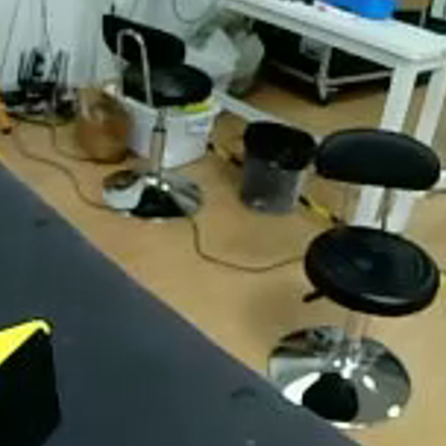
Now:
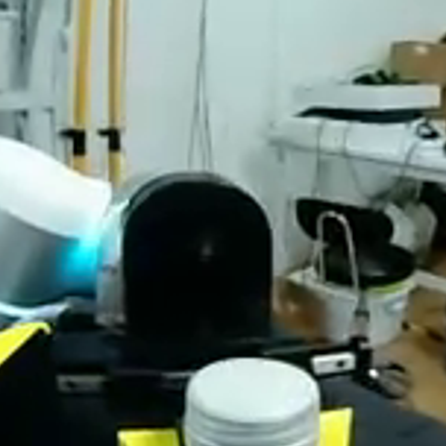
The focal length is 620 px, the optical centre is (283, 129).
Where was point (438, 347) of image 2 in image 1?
[237, 173]
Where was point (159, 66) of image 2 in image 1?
out of view
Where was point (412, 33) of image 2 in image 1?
out of view
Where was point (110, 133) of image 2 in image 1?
out of view
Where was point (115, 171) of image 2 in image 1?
out of view
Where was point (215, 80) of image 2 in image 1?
out of view
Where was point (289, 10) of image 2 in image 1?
out of view
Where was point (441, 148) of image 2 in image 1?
out of view
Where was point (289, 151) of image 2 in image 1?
out of view
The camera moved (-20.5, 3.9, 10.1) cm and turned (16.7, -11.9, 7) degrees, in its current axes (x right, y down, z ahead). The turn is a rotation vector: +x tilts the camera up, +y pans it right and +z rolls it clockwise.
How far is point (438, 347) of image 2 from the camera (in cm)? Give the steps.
Match in image 1: (237, 173)
Lens distortion: too large to triangulate
Depth by eye ≈ 216.4 cm
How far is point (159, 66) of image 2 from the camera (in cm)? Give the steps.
Match in image 1: out of view, so can't triangulate
Depth by eye ≈ 242.8 cm
